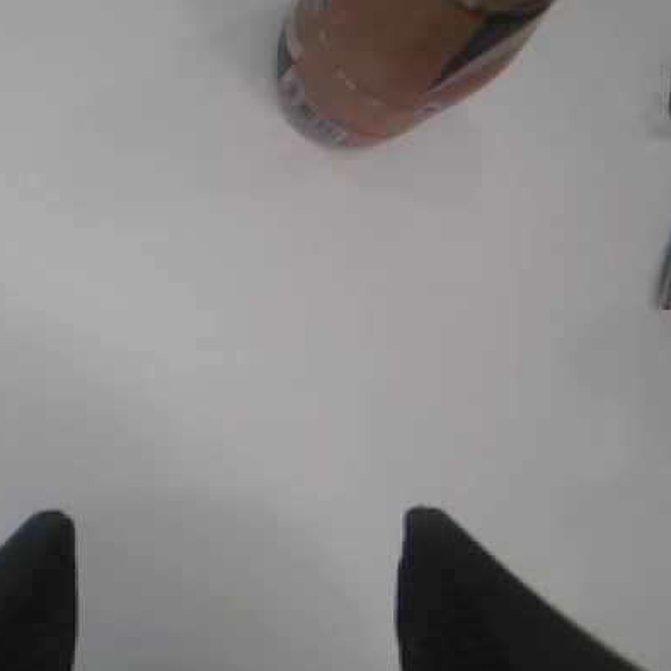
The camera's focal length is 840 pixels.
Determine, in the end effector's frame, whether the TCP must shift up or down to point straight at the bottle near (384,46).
up
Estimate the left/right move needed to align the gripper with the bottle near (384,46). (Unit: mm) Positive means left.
-39
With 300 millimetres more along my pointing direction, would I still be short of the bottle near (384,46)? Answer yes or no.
No
